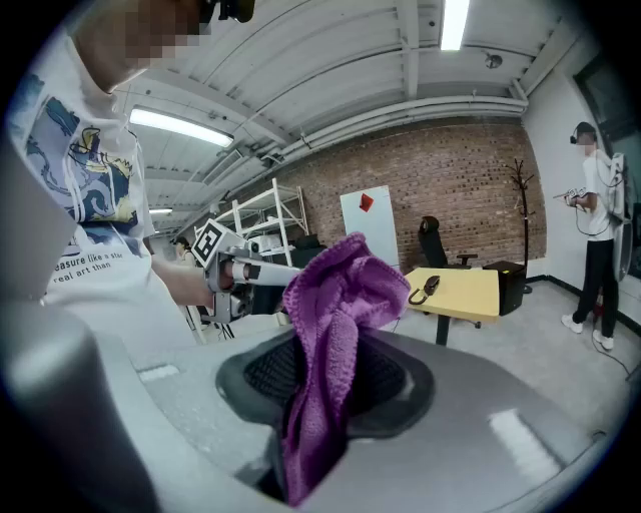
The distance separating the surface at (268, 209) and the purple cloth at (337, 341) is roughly 2.91 metres.
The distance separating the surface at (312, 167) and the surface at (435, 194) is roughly 1.82 metres.
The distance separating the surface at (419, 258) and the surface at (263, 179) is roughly 2.96 metres.
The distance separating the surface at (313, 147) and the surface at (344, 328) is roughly 2.44 metres.
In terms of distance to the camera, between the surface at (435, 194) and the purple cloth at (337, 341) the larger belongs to the surface at (435, 194).
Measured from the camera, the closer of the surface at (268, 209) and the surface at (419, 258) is the surface at (419, 258).
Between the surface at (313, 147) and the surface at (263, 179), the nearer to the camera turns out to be the surface at (313, 147).
